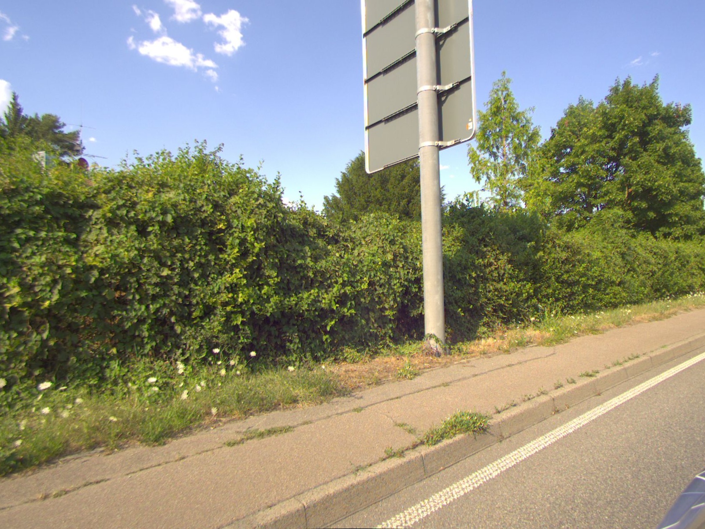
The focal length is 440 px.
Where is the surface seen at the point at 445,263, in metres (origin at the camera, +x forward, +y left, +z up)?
(7.25, -1.55, 0.02)

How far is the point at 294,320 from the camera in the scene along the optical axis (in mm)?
5563

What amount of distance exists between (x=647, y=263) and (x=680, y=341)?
790cm

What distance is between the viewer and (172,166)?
5.82 meters

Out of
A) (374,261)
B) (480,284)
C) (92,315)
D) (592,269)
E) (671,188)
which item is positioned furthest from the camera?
(671,188)

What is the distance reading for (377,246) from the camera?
22.3 feet

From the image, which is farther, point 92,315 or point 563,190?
point 563,190

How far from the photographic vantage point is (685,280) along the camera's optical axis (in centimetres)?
1482

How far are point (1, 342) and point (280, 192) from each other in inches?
147

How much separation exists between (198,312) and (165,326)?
37 cm

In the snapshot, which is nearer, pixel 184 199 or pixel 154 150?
pixel 184 199

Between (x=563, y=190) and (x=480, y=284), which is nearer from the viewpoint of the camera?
(x=480, y=284)

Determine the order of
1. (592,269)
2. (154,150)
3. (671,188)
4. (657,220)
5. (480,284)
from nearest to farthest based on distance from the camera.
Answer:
(154,150) < (480,284) < (592,269) < (671,188) < (657,220)

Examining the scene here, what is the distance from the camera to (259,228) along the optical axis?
5.18 m

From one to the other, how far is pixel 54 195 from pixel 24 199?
348 millimetres

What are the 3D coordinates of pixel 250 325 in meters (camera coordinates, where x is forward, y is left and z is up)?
(5.54, 1.28, -0.74)

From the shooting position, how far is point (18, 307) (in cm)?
387

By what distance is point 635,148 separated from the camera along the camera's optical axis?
20973mm

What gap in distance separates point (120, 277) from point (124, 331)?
0.58m

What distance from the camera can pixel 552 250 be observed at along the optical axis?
31.7 feet

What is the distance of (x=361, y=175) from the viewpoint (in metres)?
19.1

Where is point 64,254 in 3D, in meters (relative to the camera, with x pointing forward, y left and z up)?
(4.14, 2.70, 0.09)

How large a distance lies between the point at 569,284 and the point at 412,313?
5089mm
